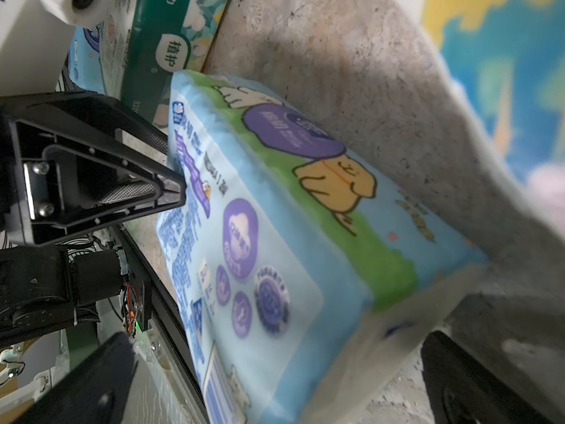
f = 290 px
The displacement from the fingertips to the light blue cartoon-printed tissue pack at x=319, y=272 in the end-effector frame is 1.1 cm to the right, 4.0 cm up and 1.1 cm back.
